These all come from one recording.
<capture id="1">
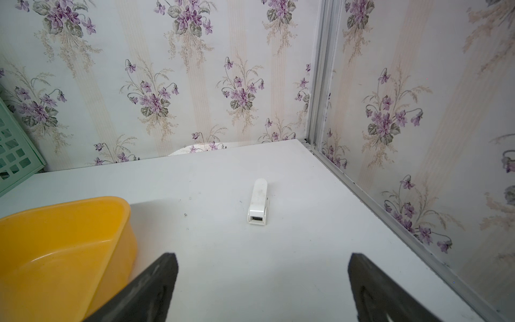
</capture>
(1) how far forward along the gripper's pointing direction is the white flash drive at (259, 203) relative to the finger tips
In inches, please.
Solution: 6.0 inches.
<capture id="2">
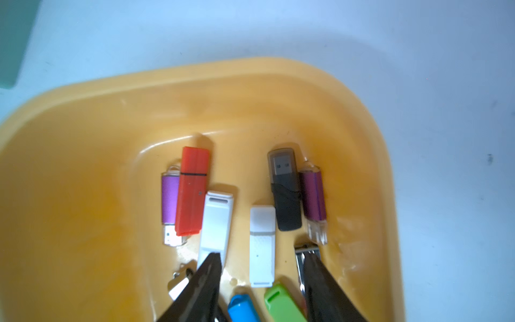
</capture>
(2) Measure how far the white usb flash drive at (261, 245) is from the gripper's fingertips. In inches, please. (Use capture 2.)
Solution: 1.2 inches.
